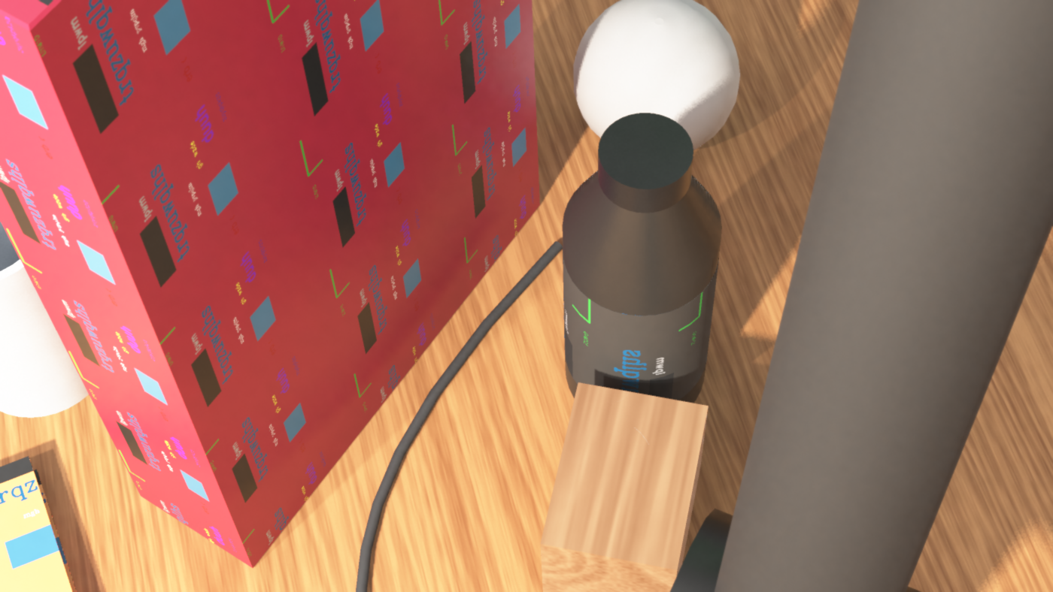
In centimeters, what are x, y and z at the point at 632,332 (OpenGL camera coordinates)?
(3.6, -1.2, -59.1)

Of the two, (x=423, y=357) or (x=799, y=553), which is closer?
(x=799, y=553)

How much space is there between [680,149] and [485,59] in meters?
0.083

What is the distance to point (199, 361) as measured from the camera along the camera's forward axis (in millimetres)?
515

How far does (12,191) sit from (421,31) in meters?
0.140

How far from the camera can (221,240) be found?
0.492 m

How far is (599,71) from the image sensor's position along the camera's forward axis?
67.5 cm

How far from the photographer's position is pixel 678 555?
1.886ft

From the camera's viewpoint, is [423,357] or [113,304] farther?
[423,357]

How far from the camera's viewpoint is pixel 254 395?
559 millimetres

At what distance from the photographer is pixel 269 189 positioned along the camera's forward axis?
0.502 metres

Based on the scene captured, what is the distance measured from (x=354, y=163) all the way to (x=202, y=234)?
75 mm

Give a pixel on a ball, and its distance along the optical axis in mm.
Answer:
(657, 67), 665 mm

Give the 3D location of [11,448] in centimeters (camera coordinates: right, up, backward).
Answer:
(-19.4, -5.8, -65.6)

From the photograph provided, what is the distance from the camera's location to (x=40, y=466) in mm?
651

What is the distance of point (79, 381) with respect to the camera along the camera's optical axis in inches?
25.74

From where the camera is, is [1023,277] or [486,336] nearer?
[1023,277]

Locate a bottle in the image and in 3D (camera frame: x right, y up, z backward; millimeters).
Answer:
[640,264], at (37, 10, -564)

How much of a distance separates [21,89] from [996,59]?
0.231 m
